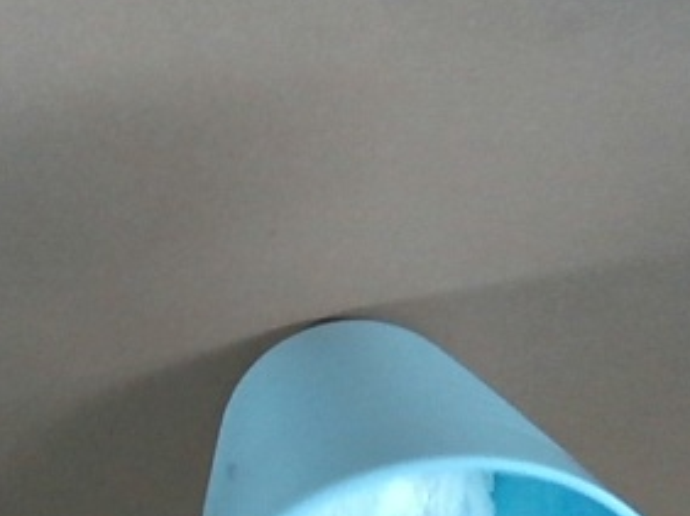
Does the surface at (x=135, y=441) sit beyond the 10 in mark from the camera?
no
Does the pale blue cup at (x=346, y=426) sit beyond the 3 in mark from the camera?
yes
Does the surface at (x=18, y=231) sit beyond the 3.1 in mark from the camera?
yes
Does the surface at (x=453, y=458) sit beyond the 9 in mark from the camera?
no
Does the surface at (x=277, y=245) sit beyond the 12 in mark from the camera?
no
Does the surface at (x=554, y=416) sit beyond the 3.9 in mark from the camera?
yes
